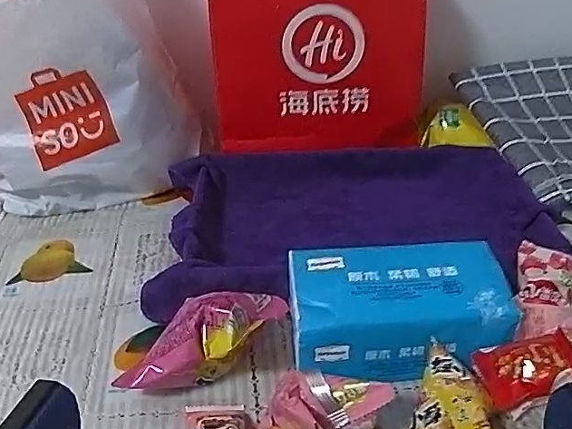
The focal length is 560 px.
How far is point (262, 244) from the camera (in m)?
0.517
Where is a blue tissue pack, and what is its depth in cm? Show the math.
Pixel: (370, 310)
Edge pixels: (293, 318), (517, 307)
Apparent size = √((517 - 293)² + (318 - 307)²) = 224 px
Real size ≈ 15.3 cm
Distance = focal length · real size / apparent size = 560 · 15.3 / 224 = 38.2 cm
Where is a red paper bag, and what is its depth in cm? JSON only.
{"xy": [315, 15], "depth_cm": 53.3}
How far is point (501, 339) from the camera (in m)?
0.369
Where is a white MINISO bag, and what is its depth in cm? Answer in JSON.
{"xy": [58, 81], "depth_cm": 48.8}
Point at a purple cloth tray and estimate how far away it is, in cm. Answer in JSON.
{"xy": [259, 208], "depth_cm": 56.7}
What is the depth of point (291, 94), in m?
0.578
